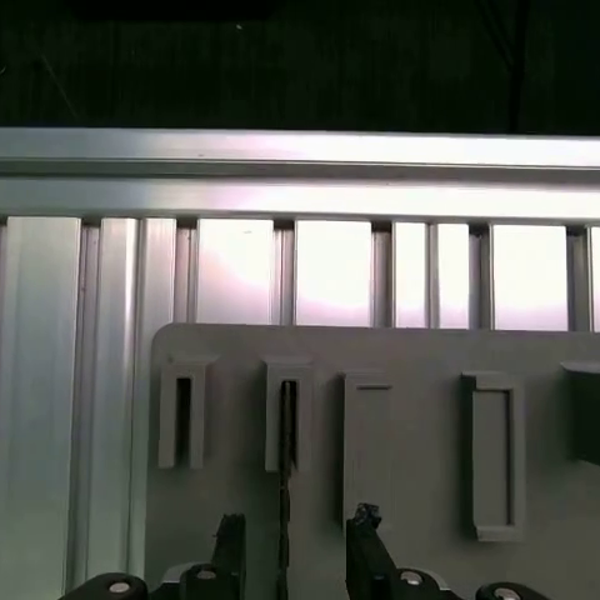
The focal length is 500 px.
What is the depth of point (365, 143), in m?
0.201
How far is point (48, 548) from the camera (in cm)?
19.4
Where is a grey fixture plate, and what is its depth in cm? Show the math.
Pixel: (441, 428)
Edges: (396, 557), (401, 330)
Size in pixels = sqrt((401 - 396)**2 + (557 - 330)**2) = 227 px
Actual size ~ 8.6 cm
Distance = focal length * actual size / size in pixels = 500 * 8.6 / 227 = 18.9 cm
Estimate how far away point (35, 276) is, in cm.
20.1
